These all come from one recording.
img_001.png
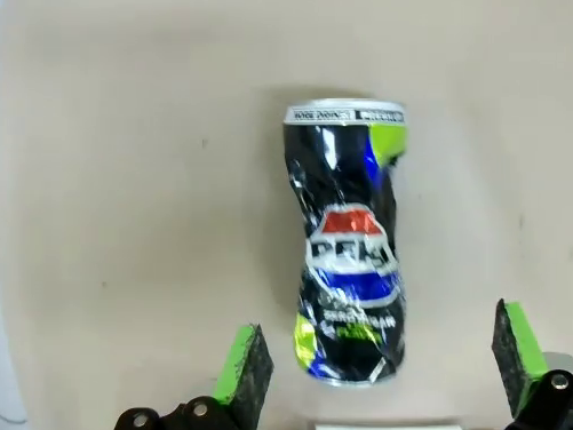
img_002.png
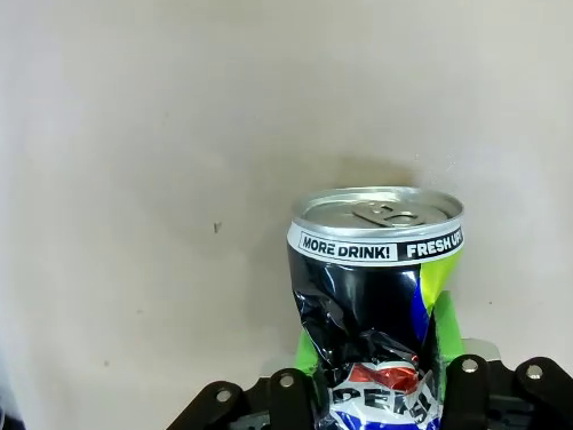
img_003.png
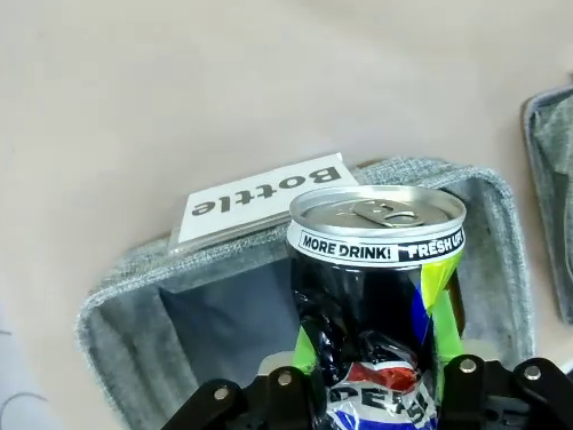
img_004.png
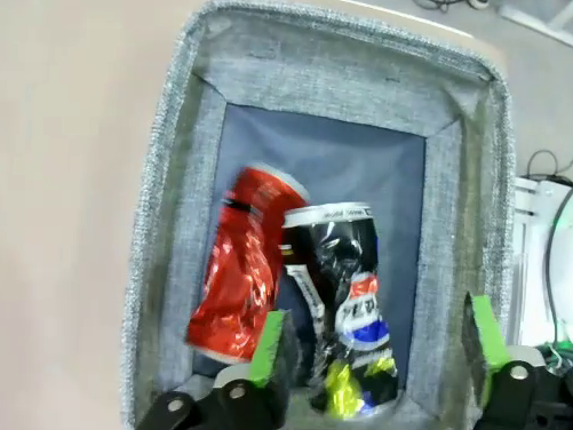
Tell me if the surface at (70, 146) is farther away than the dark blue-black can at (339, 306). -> Yep.
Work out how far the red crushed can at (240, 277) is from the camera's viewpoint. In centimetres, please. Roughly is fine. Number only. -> 26
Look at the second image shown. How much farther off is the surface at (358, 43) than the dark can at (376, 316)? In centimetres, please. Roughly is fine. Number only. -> 3
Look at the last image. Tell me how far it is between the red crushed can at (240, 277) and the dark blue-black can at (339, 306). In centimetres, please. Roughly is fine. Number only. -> 7
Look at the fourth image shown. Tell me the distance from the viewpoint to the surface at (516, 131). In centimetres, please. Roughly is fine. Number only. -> 127
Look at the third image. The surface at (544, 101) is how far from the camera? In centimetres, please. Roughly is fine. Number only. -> 31
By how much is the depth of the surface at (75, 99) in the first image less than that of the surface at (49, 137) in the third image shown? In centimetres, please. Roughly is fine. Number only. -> 9
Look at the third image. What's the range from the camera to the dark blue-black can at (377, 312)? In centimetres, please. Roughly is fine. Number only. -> 11
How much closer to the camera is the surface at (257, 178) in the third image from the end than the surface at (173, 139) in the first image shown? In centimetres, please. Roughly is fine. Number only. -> 5
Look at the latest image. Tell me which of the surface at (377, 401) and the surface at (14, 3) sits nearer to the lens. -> surface at (377, 401)
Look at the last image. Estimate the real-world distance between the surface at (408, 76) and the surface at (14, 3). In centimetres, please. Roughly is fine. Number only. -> 38
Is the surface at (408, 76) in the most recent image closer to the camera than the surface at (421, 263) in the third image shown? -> Nope.
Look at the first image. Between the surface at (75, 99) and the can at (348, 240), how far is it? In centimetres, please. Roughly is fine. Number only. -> 16
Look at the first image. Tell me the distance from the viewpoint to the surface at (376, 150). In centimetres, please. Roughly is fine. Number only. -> 17
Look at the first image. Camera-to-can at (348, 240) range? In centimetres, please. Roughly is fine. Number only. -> 18
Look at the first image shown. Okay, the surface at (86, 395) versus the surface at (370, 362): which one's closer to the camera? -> surface at (370, 362)
